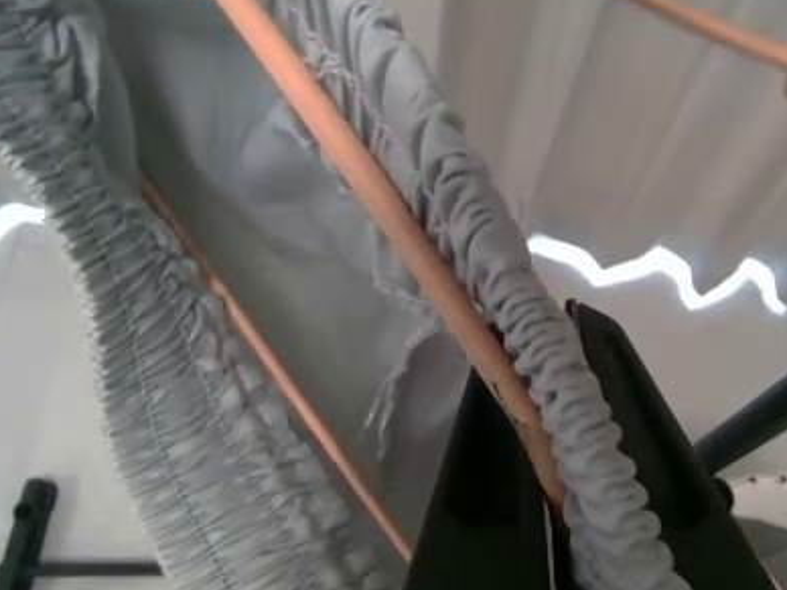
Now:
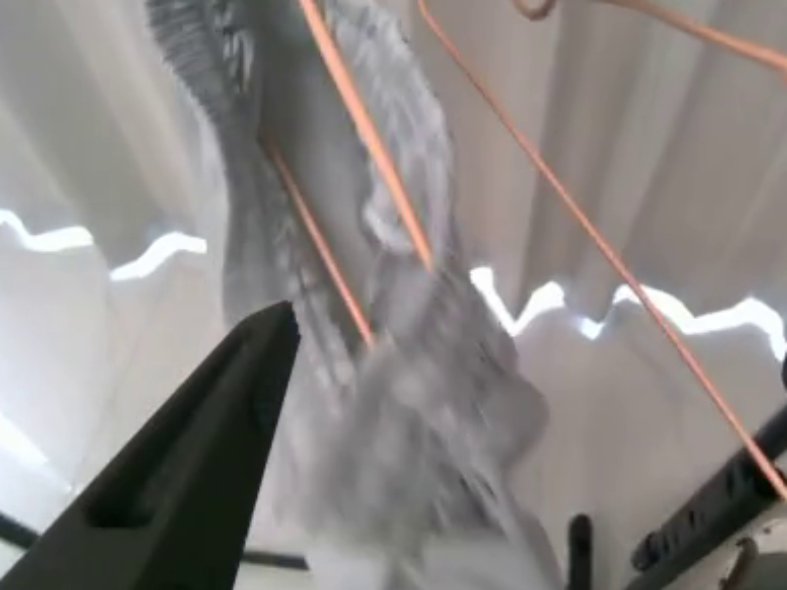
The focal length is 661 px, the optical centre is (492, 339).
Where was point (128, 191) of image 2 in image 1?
out of view
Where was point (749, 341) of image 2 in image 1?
[659, 290]
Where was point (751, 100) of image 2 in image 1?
[656, 43]
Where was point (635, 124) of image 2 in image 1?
[536, 70]
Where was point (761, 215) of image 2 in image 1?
[667, 164]
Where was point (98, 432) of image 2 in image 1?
out of view
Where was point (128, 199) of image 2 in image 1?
out of view
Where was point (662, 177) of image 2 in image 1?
[565, 127]
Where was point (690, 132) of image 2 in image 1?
[594, 78]
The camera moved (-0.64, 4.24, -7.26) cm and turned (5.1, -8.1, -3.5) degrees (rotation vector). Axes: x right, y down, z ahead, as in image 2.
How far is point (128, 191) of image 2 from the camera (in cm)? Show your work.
Same point in image 1: out of view, so can't triangulate
Depth ≈ 126.8 cm
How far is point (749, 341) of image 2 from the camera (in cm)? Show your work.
Same point in image 1: (659, 290)
Lens distortion: small
Corrected for the turn = (659, 290) rotated by (-5.1, 8.1, 3.5) degrees = (763, 362)
Parallax in y = 362 − 341 = 21 px
Pixels from centre = 362 − 339 = 23 px
Depth = (focal length × move down − pixels from centre × move ahead) / parallax = (661 × 4.24 − 23 × (-7.26)) / 21 = (2802.64 − (-166.98)) / 21 = 2969.62 / 21 = 141.4 cm
